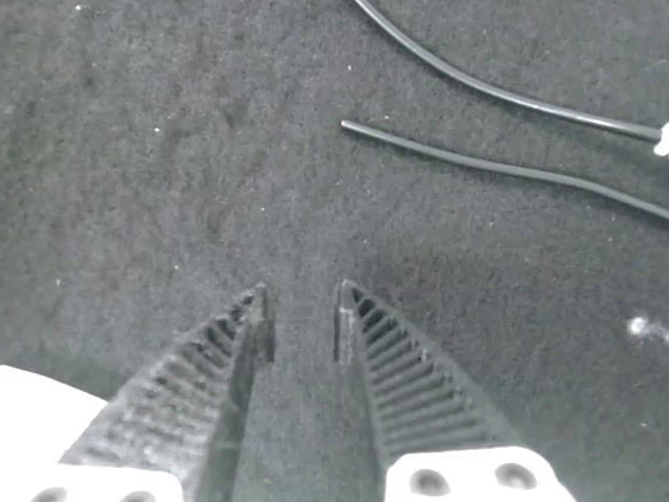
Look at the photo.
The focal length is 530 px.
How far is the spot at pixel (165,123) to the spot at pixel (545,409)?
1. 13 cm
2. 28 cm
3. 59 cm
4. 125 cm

1

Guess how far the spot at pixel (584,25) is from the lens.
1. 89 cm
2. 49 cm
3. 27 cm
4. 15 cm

4

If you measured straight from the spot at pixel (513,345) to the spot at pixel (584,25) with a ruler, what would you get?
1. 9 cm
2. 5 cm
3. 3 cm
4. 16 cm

1

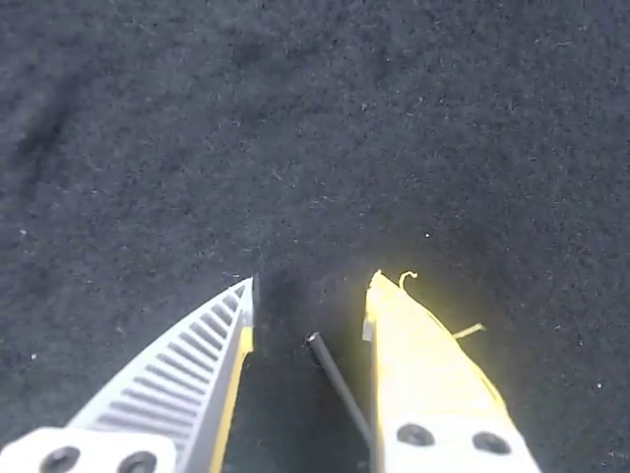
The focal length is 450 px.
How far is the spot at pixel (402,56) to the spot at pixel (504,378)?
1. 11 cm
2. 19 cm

1

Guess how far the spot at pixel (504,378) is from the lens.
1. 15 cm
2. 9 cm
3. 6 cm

1

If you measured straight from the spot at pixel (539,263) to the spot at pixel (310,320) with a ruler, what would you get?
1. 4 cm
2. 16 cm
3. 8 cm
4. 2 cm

3

